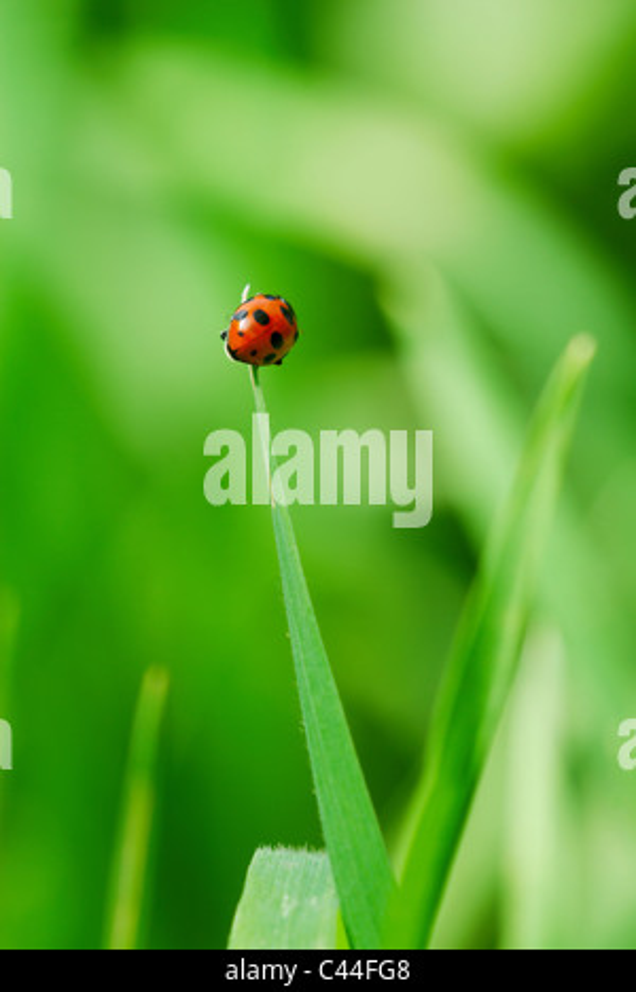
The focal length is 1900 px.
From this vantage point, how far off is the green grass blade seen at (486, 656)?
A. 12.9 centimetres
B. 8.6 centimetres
A
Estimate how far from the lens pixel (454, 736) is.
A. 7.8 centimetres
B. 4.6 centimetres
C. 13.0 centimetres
C
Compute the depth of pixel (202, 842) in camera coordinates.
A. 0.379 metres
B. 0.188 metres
B
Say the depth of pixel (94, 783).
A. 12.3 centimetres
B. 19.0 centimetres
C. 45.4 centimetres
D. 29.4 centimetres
B
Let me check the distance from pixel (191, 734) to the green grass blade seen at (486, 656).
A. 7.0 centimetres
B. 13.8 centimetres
A
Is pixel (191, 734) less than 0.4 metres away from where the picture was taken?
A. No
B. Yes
B
